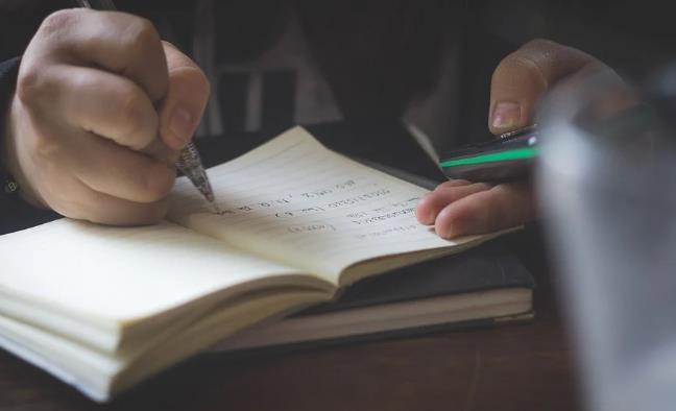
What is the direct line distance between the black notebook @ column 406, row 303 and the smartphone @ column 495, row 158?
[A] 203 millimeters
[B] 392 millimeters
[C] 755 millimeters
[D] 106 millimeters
[D] 106 millimeters

